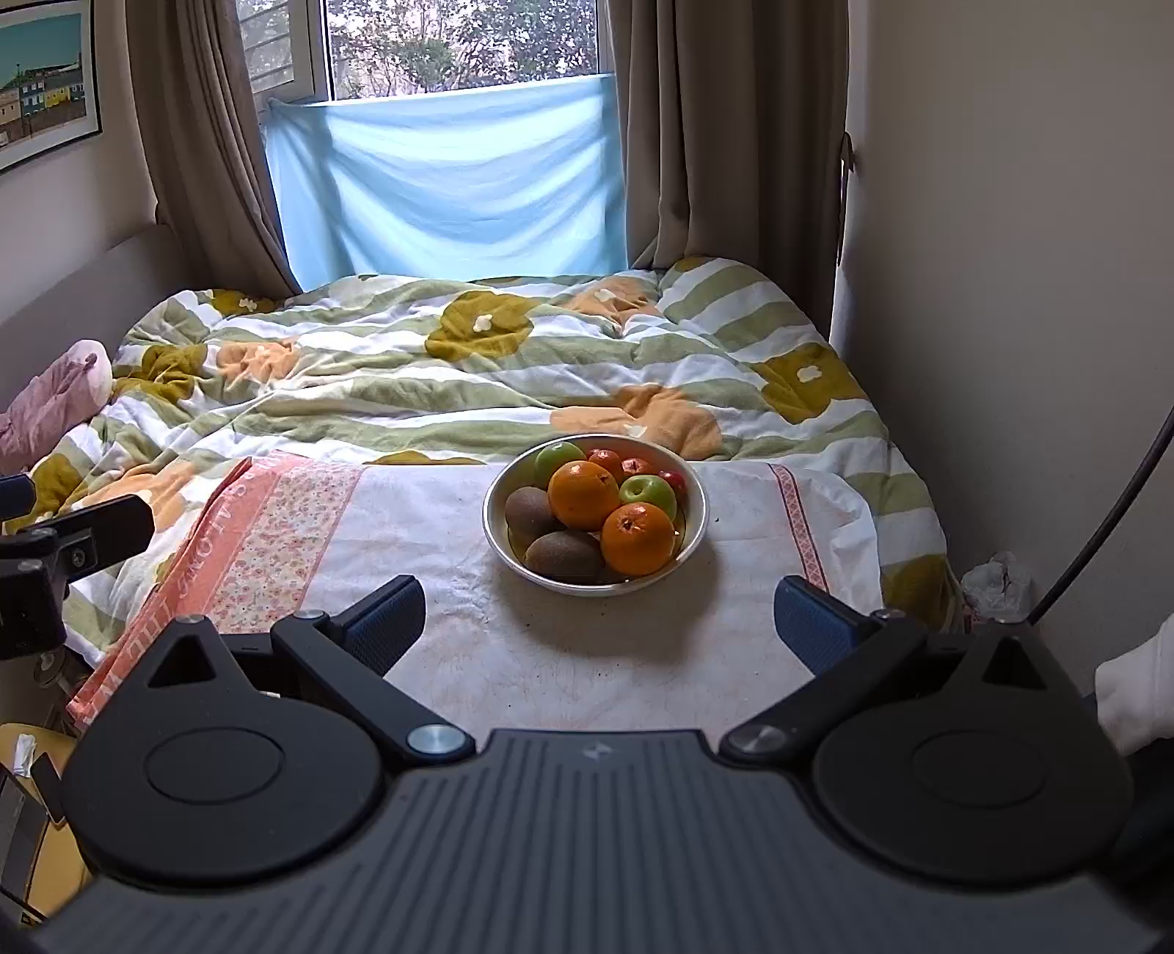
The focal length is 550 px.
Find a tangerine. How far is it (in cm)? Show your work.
Location: (580, 492)
Edges: (559, 520), (604, 468)
Size in the image = sqrt((604 - 559)**2 + (520 - 468)**2) = 69 px
Real size ~ 5.7 cm
Depth = focal length * real size / size in the image = 550 * 5.7 / 69 = 45.4 cm
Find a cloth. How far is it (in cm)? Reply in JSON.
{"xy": [731, 94], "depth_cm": 110.6}
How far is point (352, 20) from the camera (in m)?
1.178
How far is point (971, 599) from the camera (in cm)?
71.2
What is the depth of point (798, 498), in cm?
51.7
